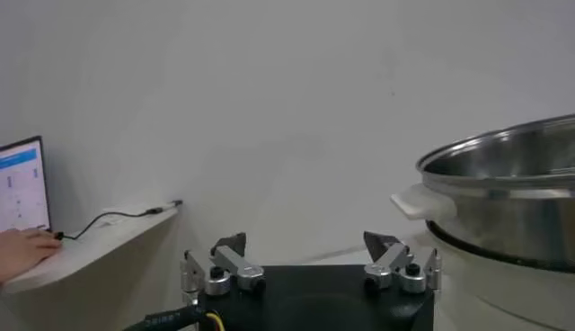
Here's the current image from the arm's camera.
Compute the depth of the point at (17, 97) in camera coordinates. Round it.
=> Estimated at 0.76 meters.
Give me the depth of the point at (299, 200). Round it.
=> The camera is 0.69 meters from the point at (299, 200).
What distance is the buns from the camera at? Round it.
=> I'd need a view that shows the buns, and this one doesn't.
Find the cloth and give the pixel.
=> No cloth in view, so I can't say.
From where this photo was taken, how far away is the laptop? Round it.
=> Depth: 0.73 meters.
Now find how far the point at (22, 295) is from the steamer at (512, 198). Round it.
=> approx 1.17 meters
